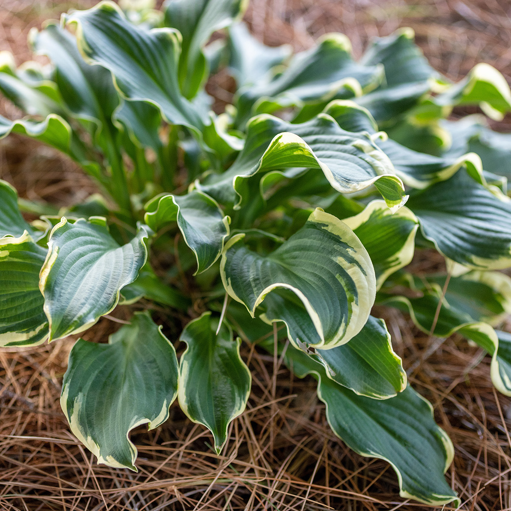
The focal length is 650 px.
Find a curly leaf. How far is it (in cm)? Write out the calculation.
Pixel: (309, 152)
Endpoints: (198, 186), (390, 163)
Size in pixels = √((390 - 198)² + (186 - 163)²) = 193 px
True size ≈ 14.5 cm
Depth = focal length × true size / size in pixels = 650 × 14.5 / 193 = 48.8 cm
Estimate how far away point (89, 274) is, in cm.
47.1
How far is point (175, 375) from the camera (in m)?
0.516
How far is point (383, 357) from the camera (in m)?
0.510
